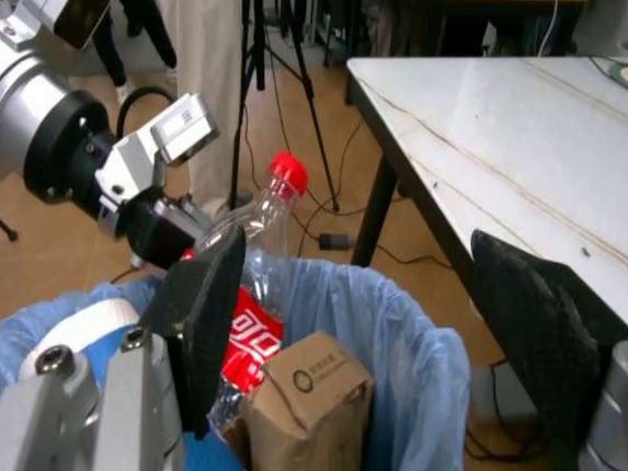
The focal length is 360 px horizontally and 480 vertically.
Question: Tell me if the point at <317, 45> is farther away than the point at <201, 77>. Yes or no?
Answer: Yes

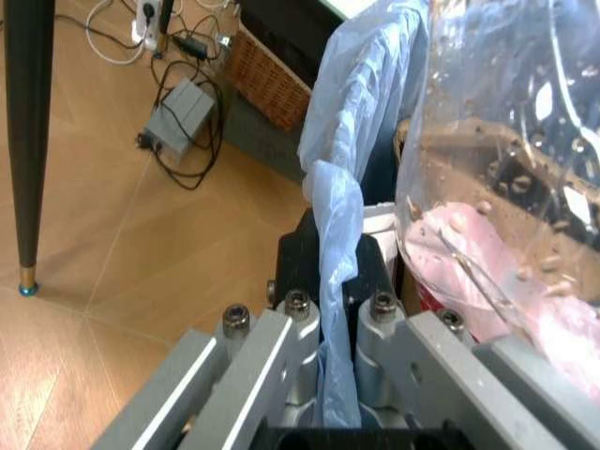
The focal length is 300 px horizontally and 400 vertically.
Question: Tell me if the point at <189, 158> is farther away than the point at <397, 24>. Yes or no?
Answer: Yes

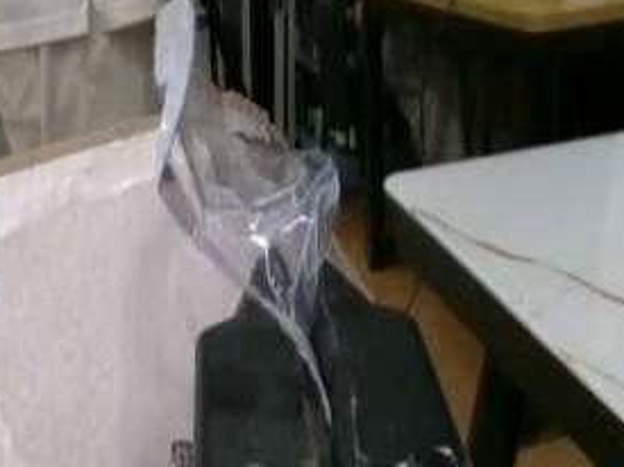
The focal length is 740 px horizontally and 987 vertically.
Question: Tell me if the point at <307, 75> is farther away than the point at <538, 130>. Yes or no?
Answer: Yes

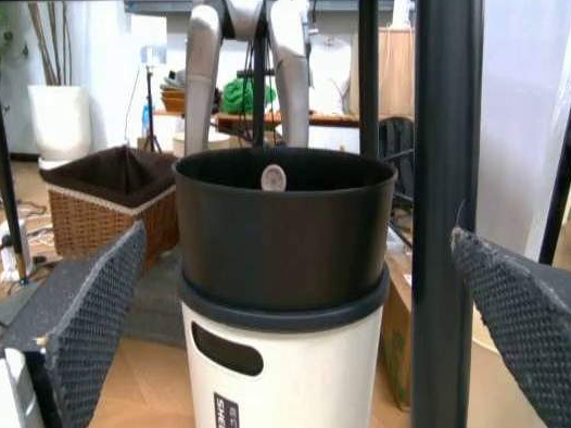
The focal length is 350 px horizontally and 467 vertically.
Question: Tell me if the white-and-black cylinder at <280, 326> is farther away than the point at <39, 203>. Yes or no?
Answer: No

